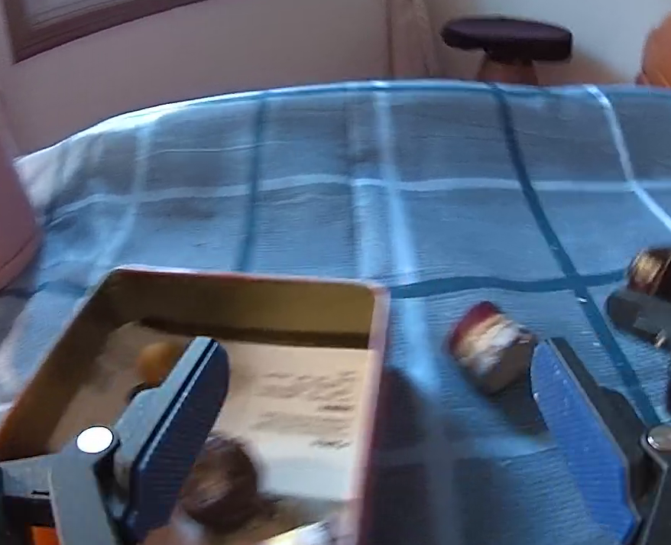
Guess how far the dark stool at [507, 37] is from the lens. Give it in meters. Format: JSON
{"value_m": 1.675}

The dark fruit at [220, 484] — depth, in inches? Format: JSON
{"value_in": 6.2}

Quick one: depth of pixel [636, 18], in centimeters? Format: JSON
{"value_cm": 170.8}

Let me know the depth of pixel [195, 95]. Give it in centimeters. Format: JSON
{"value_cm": 131.5}

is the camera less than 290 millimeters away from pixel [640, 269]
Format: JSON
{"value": true}

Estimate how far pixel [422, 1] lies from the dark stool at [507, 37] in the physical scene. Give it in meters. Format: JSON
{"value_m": 0.619}

